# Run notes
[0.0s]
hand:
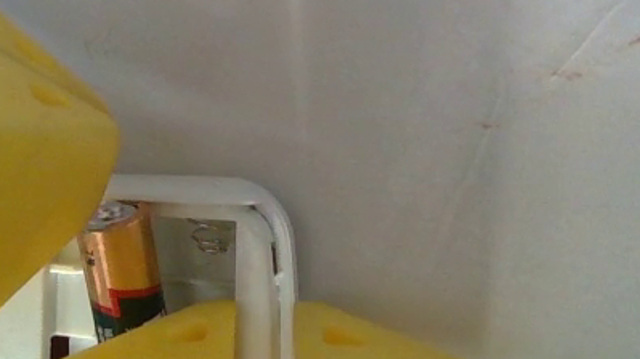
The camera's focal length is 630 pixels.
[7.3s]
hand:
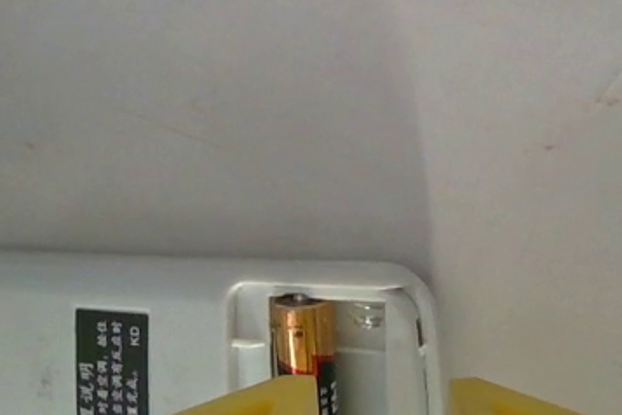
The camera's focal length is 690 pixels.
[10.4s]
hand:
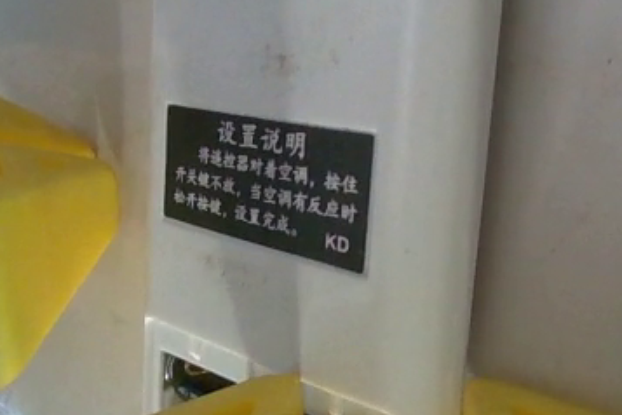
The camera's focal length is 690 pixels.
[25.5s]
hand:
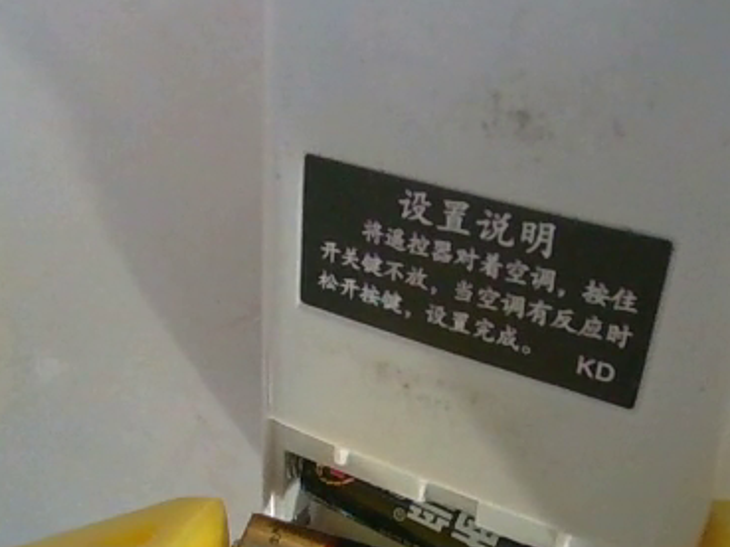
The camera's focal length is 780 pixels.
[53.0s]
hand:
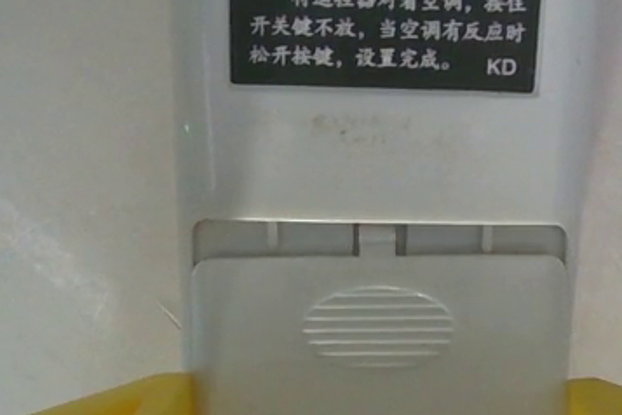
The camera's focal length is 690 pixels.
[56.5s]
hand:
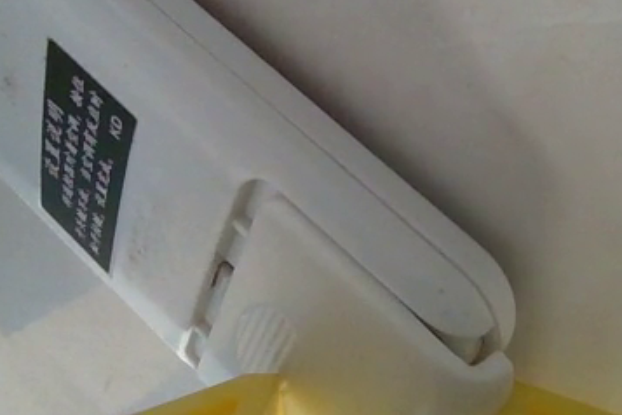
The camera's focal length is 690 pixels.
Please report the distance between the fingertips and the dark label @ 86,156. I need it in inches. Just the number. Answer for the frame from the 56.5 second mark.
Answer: 2.1
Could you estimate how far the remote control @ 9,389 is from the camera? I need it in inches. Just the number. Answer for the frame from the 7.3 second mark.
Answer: 5.4
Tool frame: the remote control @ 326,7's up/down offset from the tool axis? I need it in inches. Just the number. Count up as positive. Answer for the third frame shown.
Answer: +2.0
